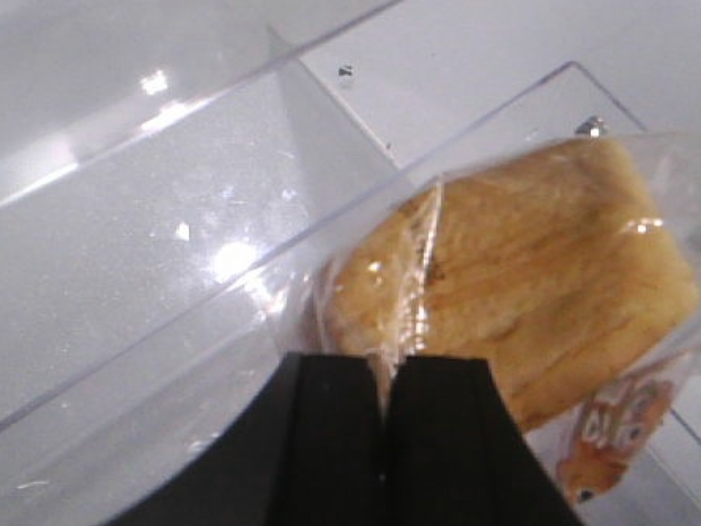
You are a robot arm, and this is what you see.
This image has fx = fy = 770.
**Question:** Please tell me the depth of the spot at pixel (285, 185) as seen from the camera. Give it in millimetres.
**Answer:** 342

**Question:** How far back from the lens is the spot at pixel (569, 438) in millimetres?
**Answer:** 154

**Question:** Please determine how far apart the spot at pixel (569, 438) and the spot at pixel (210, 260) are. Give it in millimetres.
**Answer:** 202

